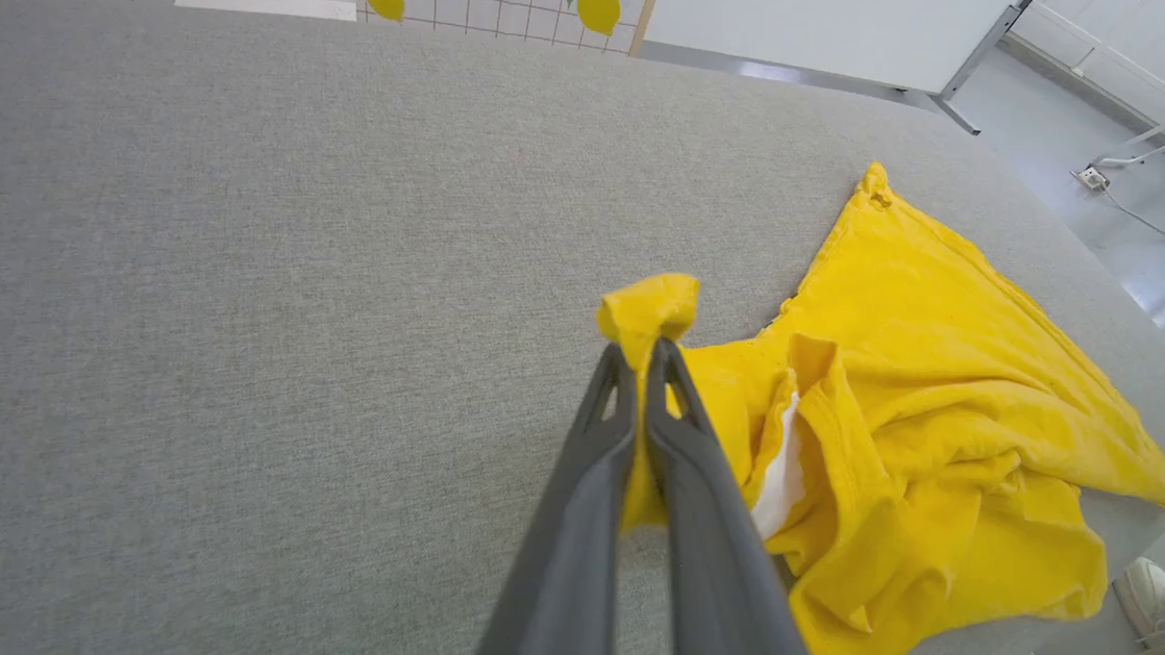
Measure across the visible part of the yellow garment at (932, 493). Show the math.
True size ≈ 19.8 cm
Opposite edges: (768, 327), (1058, 619)
Size in the image = √((1058 - 768)² + (619 - 327)²) = 412 px
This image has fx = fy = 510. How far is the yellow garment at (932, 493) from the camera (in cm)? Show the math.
Depth = focal length · true size / size in the image = 510 · 19.8 / 412 = 24.5 cm
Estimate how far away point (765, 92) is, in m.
0.48
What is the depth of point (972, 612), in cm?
21.4
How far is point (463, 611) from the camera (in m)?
0.17
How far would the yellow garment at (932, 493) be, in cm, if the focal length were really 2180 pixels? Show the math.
Depth = focal length · true size / size in the image = 2180 · 19.8 / 412 = 104.8 cm
